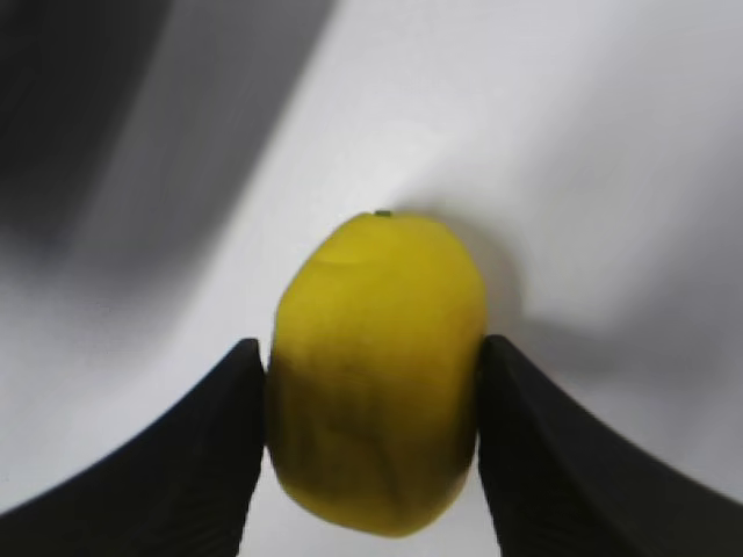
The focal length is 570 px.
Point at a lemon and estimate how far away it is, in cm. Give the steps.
Pixel: (380, 316)
Edges: (269, 362), (473, 381)
Apparent size = sqrt((473 - 269)^2 + (381 - 362)^2) = 205 px
True size: about 3.8 cm
Distance from the camera = focal length * true size / apparent size = 570 * 3.8 / 205 = 10.6 cm
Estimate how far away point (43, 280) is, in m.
0.185
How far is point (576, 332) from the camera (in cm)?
12.8
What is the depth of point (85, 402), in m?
0.187
